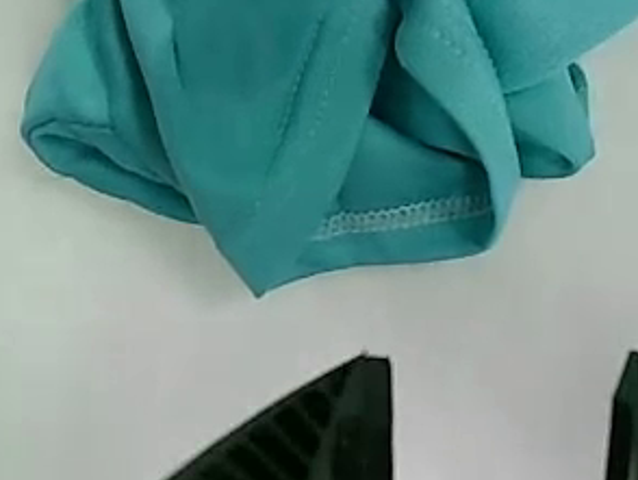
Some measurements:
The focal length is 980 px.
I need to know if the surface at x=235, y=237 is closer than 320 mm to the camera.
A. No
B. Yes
B
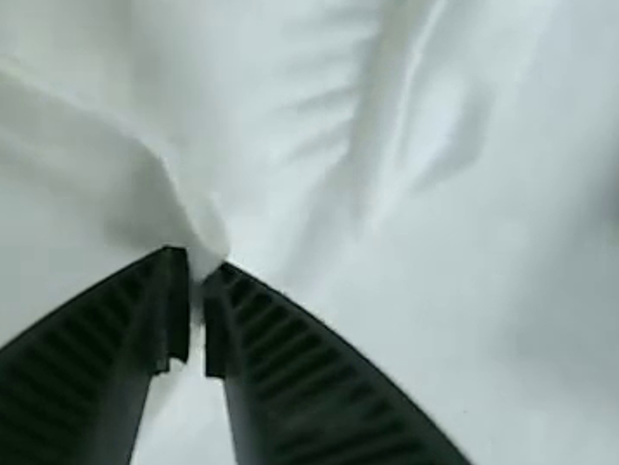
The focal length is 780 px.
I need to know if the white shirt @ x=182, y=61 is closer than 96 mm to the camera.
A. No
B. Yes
A
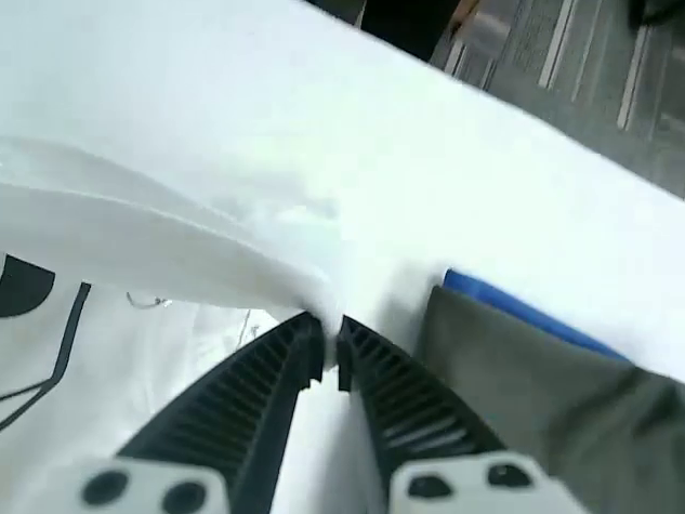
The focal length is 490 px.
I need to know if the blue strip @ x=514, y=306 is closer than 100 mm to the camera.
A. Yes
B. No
B
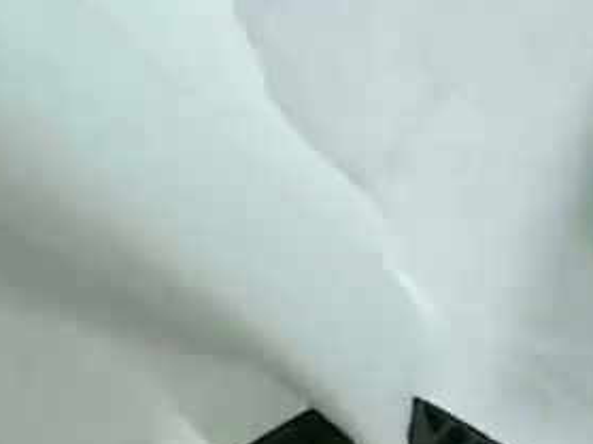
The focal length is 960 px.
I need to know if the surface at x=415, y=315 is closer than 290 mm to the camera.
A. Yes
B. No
A
